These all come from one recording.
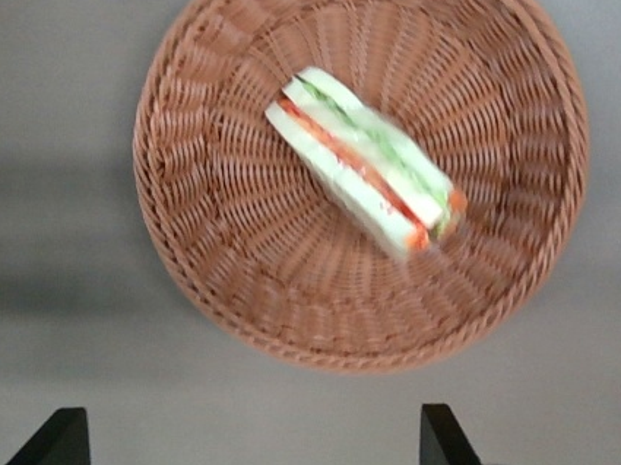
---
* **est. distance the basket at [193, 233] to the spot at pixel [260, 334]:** 8.5 cm
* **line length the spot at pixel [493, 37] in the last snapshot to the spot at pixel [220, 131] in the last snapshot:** 19.5 cm
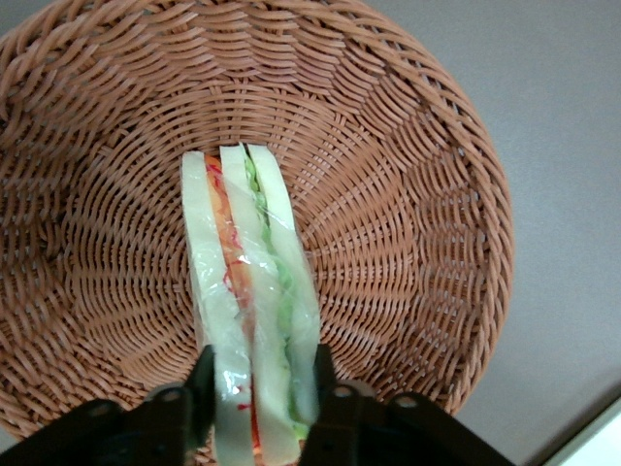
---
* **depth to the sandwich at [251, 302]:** 14.9 cm
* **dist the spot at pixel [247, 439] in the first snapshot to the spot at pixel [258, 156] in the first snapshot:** 25.2 cm
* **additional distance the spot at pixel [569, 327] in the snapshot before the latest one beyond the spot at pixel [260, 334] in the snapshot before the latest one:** 6.0 cm
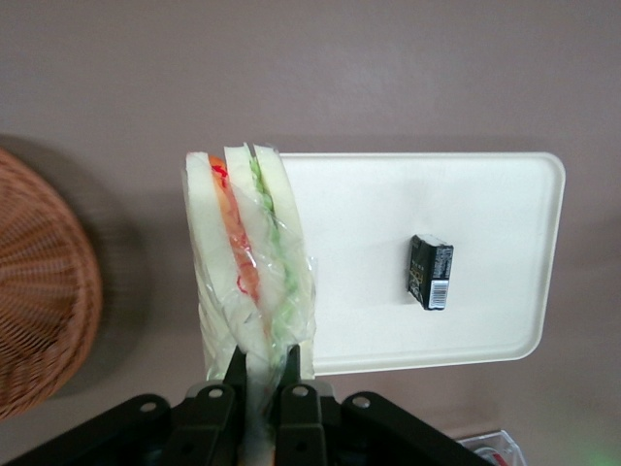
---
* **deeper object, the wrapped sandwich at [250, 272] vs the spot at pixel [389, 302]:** The spot at pixel [389, 302]
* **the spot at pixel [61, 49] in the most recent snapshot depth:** 36.0 cm
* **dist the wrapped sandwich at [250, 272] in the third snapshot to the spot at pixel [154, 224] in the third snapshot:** 30.3 cm
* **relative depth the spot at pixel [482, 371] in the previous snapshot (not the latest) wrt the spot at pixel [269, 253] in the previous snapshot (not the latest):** 5.0 cm
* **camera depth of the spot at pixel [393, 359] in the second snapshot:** 24.8 cm
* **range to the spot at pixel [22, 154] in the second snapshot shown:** 18.5 cm
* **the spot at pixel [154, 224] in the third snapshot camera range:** 40.9 cm
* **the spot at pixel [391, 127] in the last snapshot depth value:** 41.8 cm
